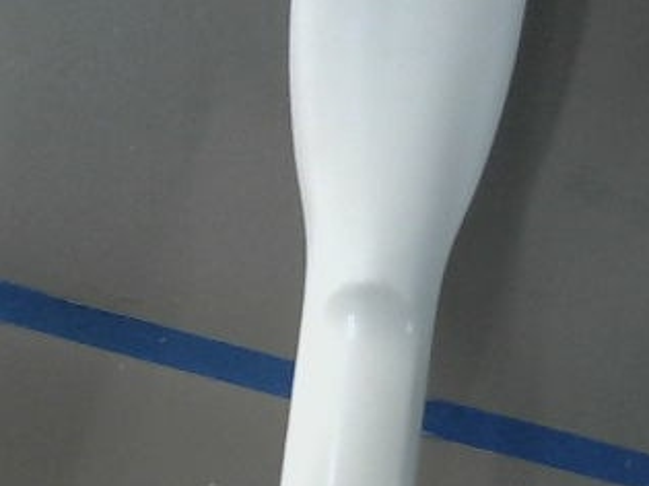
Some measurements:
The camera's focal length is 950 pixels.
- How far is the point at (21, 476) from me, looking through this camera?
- 9.2 inches
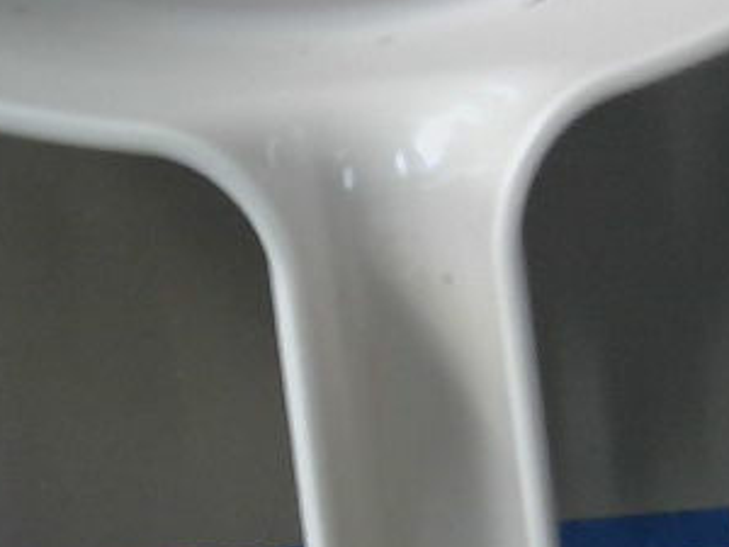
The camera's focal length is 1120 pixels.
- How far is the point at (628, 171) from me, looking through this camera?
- 7.8 inches
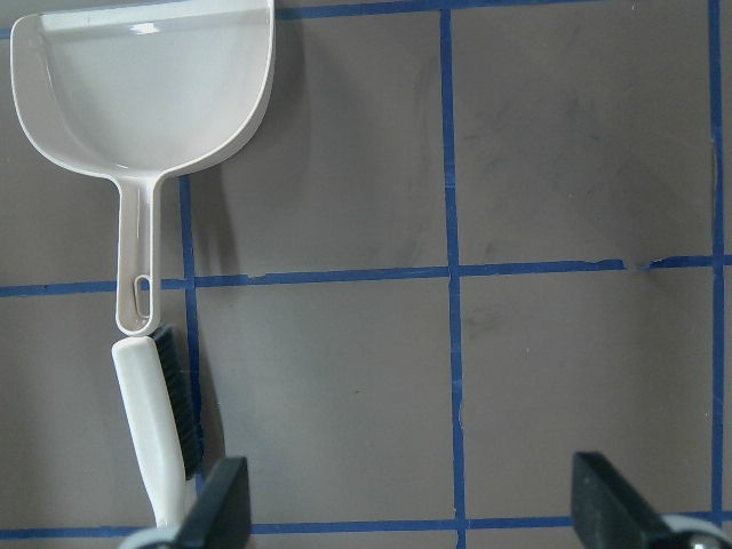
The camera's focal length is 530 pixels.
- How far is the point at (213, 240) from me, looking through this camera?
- 19.2 inches
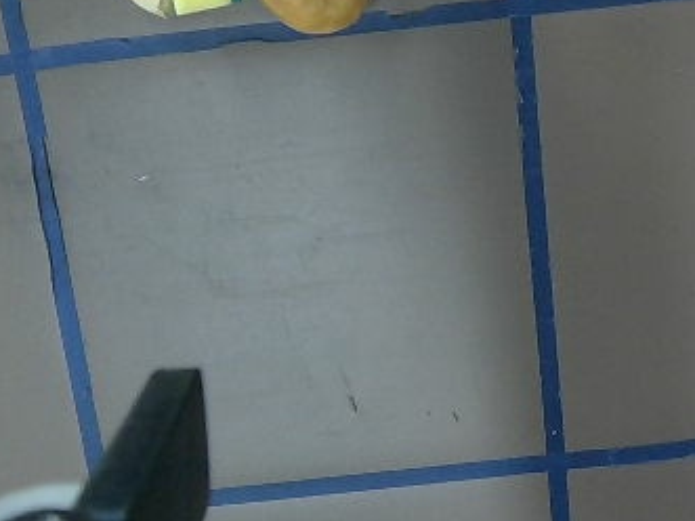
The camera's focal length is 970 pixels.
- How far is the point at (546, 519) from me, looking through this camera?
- 19.7 inches
